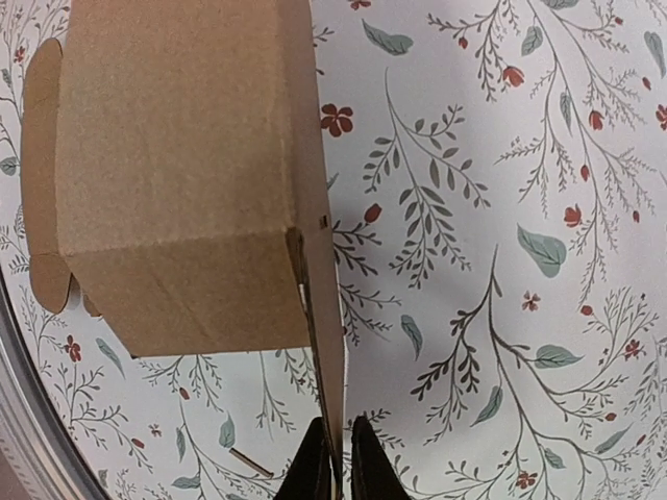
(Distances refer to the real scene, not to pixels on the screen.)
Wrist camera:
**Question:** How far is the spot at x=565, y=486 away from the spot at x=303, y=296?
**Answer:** 245 mm

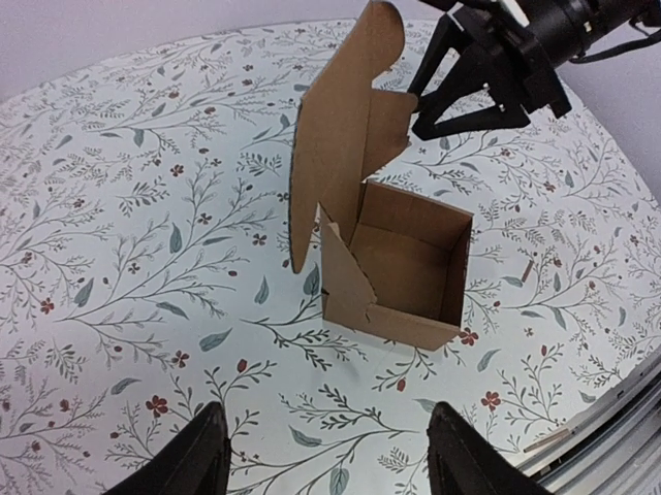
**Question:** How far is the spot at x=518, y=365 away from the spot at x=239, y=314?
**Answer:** 262 mm

